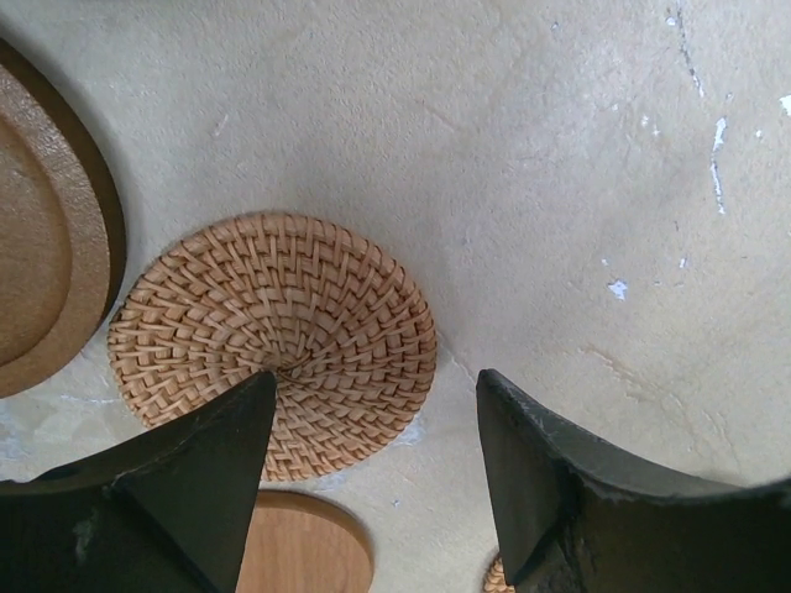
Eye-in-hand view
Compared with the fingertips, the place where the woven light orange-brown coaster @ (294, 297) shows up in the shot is higher.
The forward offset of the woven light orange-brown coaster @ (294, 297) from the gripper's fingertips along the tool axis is 1.4 centimeters.
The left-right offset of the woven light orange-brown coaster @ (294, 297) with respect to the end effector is 2.3 centimeters to the left.
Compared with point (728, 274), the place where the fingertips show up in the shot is lower.
